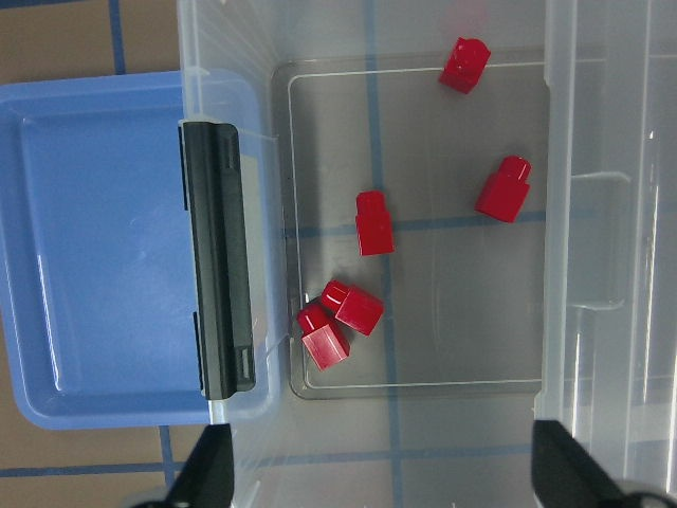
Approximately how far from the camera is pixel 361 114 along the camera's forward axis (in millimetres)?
461

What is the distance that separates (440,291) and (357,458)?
19.5 cm

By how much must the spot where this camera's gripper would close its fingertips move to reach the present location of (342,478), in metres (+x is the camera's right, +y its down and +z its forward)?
(-0.013, 0.178, 0.351)

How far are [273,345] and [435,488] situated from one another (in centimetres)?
23.6

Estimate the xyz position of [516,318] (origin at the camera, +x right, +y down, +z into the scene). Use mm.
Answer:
(171, 64, 483)

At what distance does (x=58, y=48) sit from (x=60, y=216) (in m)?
0.159

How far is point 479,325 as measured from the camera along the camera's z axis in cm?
48.5

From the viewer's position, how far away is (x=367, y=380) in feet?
1.622

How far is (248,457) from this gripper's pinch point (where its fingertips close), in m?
0.236

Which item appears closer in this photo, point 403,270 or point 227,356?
point 227,356

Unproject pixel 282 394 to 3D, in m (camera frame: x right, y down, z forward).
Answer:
(-0.061, 0.142, 0.492)

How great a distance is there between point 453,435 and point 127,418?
1.080 feet

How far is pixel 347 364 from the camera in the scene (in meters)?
0.493

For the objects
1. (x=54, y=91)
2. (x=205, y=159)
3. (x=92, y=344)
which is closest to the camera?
(x=205, y=159)

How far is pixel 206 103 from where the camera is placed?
11.88 inches

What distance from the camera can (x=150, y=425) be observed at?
0.489 m

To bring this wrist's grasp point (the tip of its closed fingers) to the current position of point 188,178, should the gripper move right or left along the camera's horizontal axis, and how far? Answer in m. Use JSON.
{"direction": "left", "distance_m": 0.105}

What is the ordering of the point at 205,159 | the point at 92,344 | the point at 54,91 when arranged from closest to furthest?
the point at 205,159, the point at 54,91, the point at 92,344

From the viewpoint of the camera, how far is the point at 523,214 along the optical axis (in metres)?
0.469

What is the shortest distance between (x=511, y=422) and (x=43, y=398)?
474 mm

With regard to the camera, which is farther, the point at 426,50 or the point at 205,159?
the point at 426,50

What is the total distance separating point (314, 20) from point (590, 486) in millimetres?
424

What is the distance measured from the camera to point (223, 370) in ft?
1.035

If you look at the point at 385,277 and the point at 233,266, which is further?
the point at 385,277

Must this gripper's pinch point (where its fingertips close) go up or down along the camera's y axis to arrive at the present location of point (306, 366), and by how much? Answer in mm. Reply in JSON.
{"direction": "down", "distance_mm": 56}

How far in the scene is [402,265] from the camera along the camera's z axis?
0.479 m

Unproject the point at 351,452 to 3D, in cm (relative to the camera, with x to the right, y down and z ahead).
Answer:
(0.9, 20.6, 50.6)
